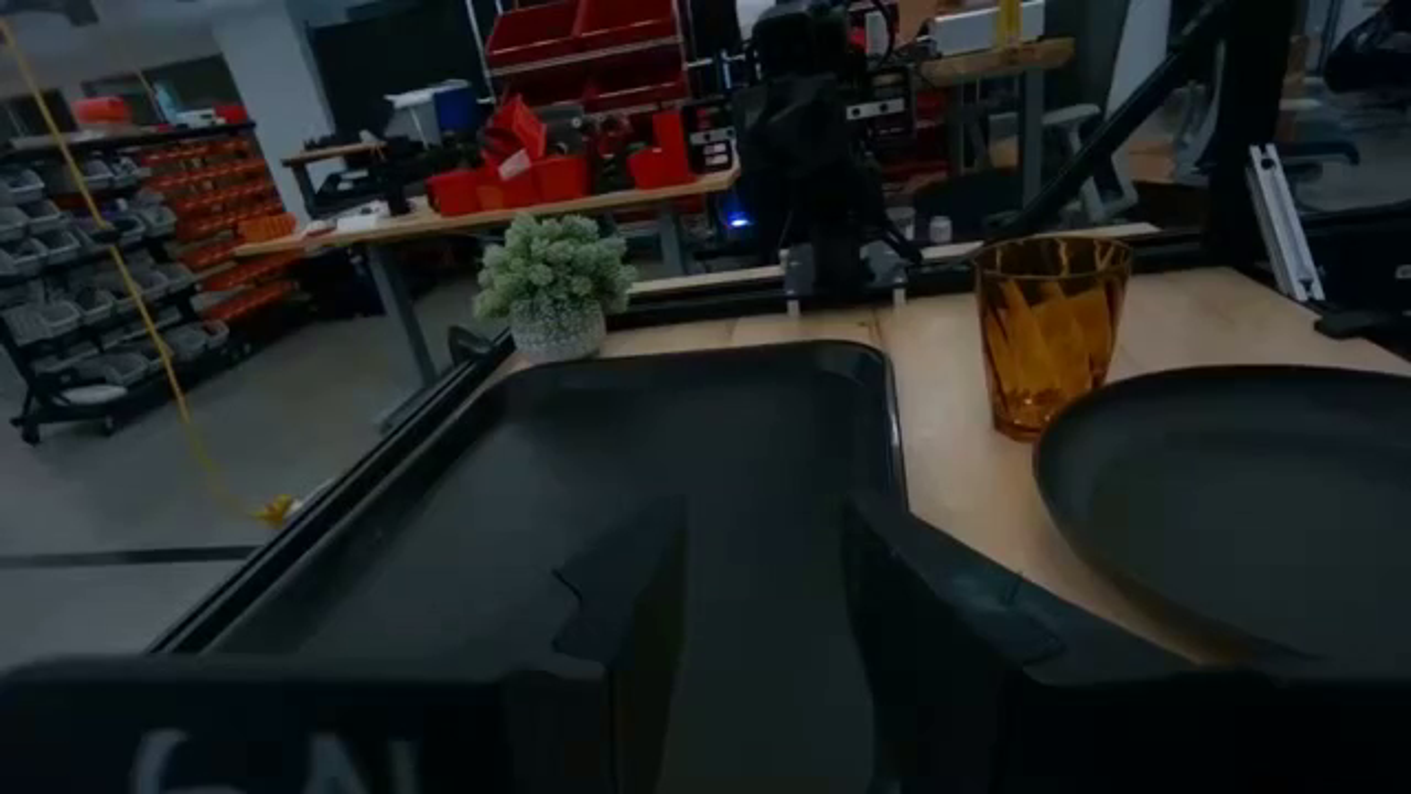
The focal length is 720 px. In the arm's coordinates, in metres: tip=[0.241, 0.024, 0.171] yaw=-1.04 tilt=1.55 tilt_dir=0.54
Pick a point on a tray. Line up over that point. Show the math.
Tray: pixel (552, 508)
Where the gripper would land: below the image
Error right in the image ≈ -0.140 m
Error up in the image ≈ 0.311 m
Image right, in the arm's axes = (cos(yaw), sin(yaw)) = (cos(-1.04), sin(-1.04)) = (0.506, -0.862)
Image up, in the arm's axes = (-sin(yaw), cos(yaw)) = (0.862, 0.506)
Move = error right × image right + error up × image up = -0.140 × (0.506, -0.862) + 0.311 × (0.862, 0.506) = (0.197, 0.278) m
Target = tip + move = (0.241, 0.024) + (0.197, 0.278) = (0.438, 0.302) m
Distance to move = √(0.197² + 0.278²) = 0.341 m
Lined up to begin with (within 0.02 m)? 0.341 ≥ 0.02, so no
